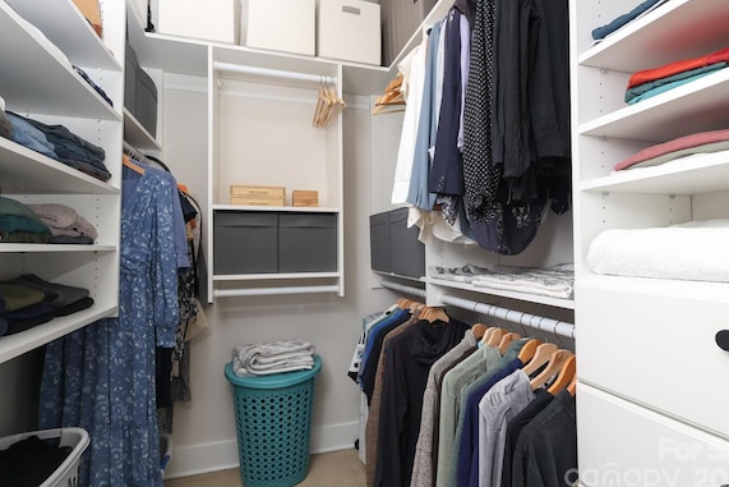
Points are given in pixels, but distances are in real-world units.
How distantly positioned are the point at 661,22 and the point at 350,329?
2.00 m

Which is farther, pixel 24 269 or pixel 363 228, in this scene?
pixel 363 228

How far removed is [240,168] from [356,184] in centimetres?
67

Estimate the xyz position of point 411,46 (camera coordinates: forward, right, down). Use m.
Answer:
(1.81, 0.22, -0.92)

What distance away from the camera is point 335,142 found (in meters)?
2.11

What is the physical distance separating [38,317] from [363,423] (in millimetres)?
1466

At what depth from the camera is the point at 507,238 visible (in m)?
1.21

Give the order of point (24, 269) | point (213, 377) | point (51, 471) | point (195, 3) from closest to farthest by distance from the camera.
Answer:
point (51, 471)
point (24, 269)
point (195, 3)
point (213, 377)

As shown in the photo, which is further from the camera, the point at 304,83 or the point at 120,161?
the point at 304,83

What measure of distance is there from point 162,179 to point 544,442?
1.58 meters

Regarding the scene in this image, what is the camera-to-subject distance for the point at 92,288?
1.39 metres

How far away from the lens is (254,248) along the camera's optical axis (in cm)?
190

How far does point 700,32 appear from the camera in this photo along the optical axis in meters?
0.76

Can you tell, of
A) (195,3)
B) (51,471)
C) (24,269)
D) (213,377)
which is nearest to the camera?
(51,471)

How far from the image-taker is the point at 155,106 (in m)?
2.02

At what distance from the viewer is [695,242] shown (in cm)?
64

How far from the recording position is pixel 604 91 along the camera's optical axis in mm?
906

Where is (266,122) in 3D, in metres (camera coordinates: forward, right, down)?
(2.22, -0.55, -0.69)

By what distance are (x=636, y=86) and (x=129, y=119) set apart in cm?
167

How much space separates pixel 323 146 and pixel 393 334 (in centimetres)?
126

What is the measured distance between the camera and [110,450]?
4.71 ft

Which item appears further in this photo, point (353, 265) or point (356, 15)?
point (353, 265)

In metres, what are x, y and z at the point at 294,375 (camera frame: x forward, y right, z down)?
(1.93, -0.34, 0.64)
